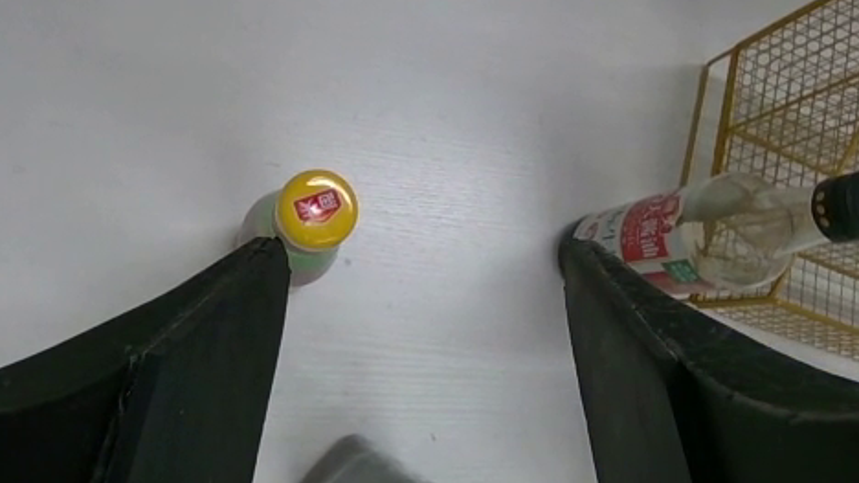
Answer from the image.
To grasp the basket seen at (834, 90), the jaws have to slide right.
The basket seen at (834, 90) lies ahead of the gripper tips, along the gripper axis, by 25.9 centimeters.
